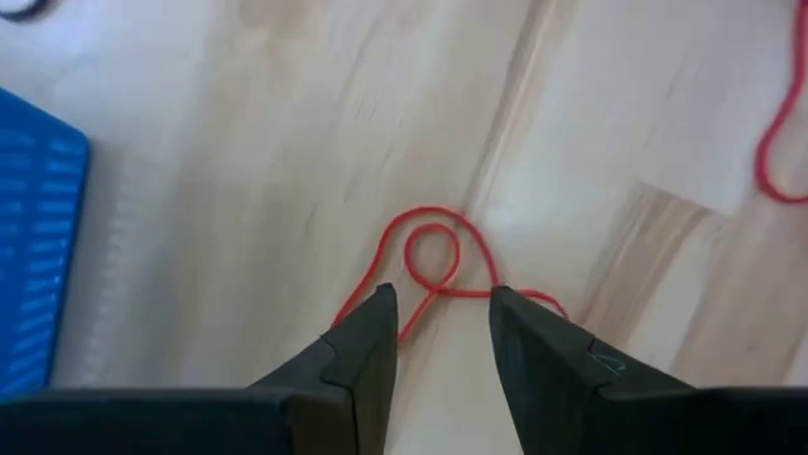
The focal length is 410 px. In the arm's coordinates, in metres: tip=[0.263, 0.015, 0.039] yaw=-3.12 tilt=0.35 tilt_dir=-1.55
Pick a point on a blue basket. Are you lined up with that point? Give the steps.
Blue basket: pixel (43, 145)
Where the gripper would land: (434, 281)
Offset right in the image ≈ -0.128 m
Offset up in the image ≈ 0.047 m
Image right, in the arm's axes = (cos(yaw), sin(yaw)) = (cos(-3.12), sin(-3.12)) = (-1.000, -0.022)
Image up, in the arm's axes = (-sin(yaw), cos(yaw)) = (0.022, -1.000)
Move = offset right × image right + offset up × image up = -0.128 × (-1.000, -0.022) + 0.047 × (0.022, -1.000) = (0.129, -0.044) m
Goal = tip + move = (0.263, 0.015) + (0.129, -0.044) = (0.392, -0.029) m
Distance to move = √(0.129² + (-0.044)²) = 0.136 m
Lined up (within 0.02 m)? 0.136 ≥ 0.02, so no
